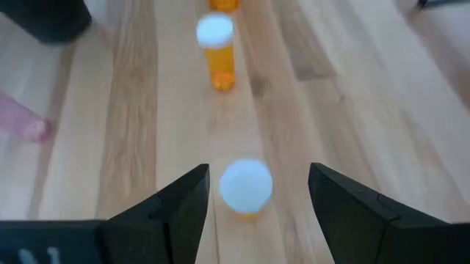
Relative to the gripper's fingertips, which is farther away, the pink bottle at x=20, y=121 or the white round cap at x=245, y=184? -> The pink bottle.
Camera directions only: what left/right, up/down and forward/back move takes the orange medicine bottle at x=214, y=33 to the white round cap at x=245, y=184? Measure in cm. -> Right by 2.1 centimeters, down by 9.7 centimeters and back by 5.0 centimeters.
